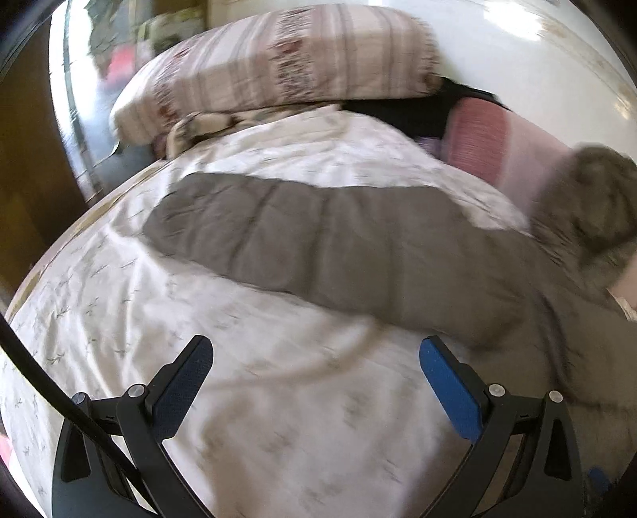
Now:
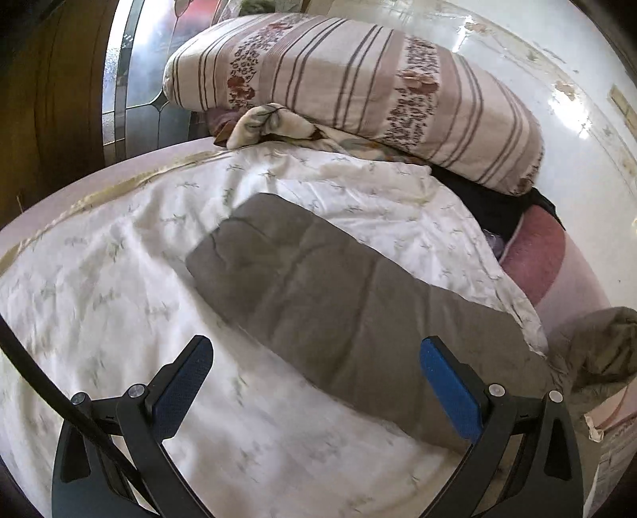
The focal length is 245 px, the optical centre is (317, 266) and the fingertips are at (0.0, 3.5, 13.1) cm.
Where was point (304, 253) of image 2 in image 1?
[212, 197]
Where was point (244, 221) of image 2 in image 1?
[173, 193]
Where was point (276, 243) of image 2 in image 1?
[194, 197]
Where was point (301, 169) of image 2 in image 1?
[223, 150]
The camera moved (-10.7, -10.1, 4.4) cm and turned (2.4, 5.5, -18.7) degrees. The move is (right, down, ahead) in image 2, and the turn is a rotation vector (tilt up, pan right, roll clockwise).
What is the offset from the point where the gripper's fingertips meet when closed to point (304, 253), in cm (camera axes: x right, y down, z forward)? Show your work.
Same point in image 1: (212, 197)
Lens distortion: too large to triangulate
Depth by eye ≈ 21.6 cm
Right of the camera = (x - centre x) * depth / focal length = (304 - 317) * 21.6 / 245 = -1.1 cm
Down from the camera = (y - centre y) * depth / focal length = (253 - 266) * 21.6 / 245 = -1.1 cm
Offset = (right, down, depth) - fingertips = (-1.1, -1.1, 21.6) - (0.0, 3.5, 13.1) = (-1.1, -4.6, 8.5) cm
Is that point where the fingertips would close? no
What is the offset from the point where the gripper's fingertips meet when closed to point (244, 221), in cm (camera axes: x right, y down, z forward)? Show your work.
Same point in image 1: (173, 193)
Lens distortion: too large to triangulate
Depth by eye ≈ 21.4 cm
Right of the camera ≈ -6.6 cm
Down from the camera ≈ -4.1 cm
Offset = (right, down, depth) - fingertips = (-6.6, -4.1, 21.4) - (0.0, 3.5, 13.1) = (-6.6, -7.6, 8.3) cm
Is that point where the fingertips would close? no
